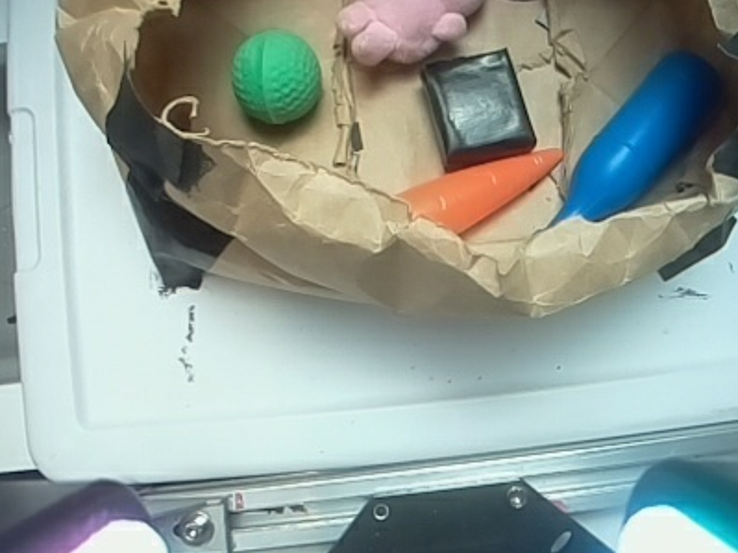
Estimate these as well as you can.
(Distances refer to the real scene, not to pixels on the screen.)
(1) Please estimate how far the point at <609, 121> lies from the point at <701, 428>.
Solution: 150 mm
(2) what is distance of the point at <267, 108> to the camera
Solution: 267 mm
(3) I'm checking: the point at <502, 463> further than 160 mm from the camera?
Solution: yes
